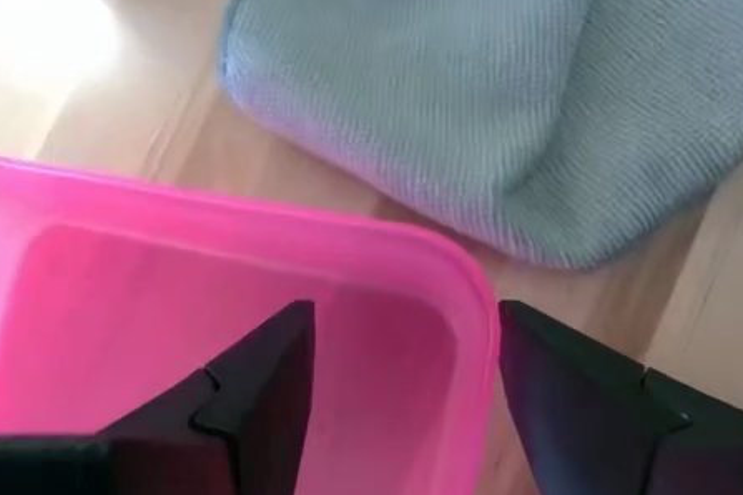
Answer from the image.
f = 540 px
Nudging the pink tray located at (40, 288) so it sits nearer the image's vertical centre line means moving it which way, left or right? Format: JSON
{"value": "right"}
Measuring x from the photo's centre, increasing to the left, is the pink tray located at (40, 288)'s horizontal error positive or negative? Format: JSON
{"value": "positive"}
